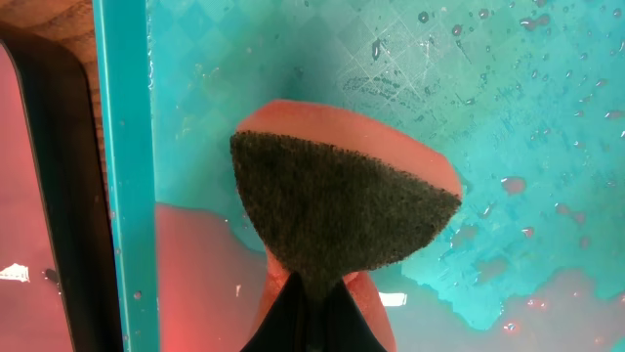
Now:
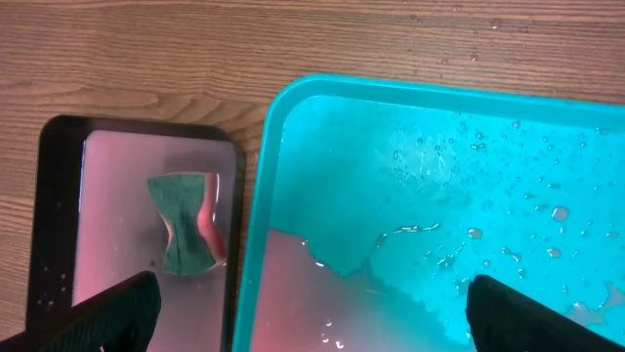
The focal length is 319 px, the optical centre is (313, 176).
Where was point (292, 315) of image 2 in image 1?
[221, 331]
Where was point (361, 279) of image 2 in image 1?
hidden
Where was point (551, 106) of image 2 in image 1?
out of view
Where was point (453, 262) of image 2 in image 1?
[474, 234]
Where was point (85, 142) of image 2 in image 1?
out of view
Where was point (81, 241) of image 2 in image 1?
out of view
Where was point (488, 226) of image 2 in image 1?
[537, 171]
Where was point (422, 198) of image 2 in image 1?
[426, 132]
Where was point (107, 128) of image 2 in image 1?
out of view
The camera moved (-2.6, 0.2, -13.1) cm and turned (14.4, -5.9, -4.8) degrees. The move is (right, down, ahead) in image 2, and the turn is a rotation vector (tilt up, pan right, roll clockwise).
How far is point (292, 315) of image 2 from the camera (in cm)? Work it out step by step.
In image 1: (221, 331)
Lens distortion: small
Corrected for the turn = (221, 331) rotated by (-14.4, 5.9, 4.8) degrees = (225, 431)
Disparity in y = 431 - 315 = 116 px
Pixels from centre = 431 - 176 = 255 px
Depth = (focal length * move down - pixels from centre * move ahead) / disparity = (319 * 0.2 - 255 * (-13.1)) / 116 = (63.8 - (-3340.5)) / 116 = 3404.3 / 116 = 29.3 cm
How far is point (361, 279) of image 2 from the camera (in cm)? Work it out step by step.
In image 1: hidden, so can't triangulate
Depth by eye ≈ 28.3 cm
